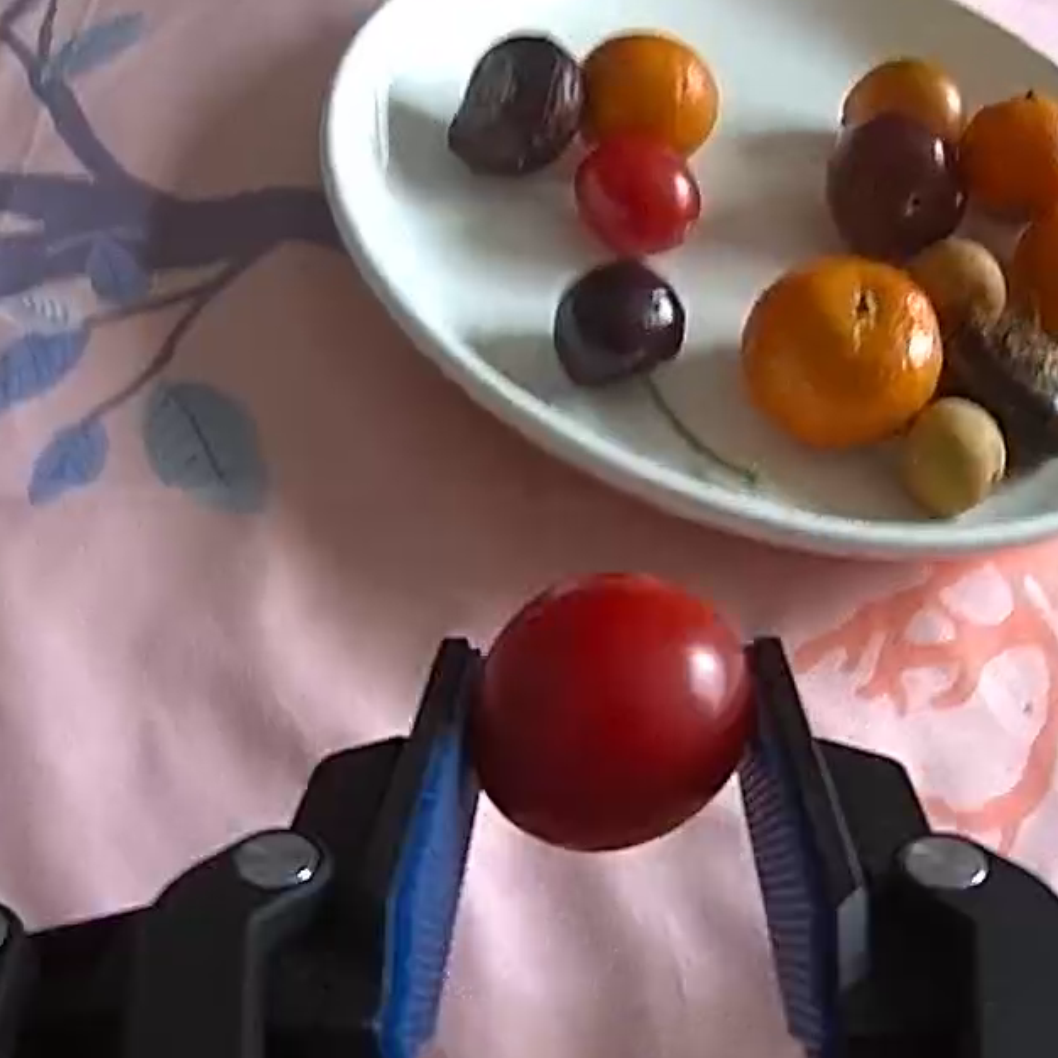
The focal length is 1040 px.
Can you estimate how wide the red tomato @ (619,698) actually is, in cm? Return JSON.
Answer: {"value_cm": 2.8}
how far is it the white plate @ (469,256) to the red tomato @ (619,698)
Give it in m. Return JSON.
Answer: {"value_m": 0.175}
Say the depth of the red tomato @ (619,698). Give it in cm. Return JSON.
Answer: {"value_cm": 9.8}
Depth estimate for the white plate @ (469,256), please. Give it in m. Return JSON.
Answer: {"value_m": 0.257}
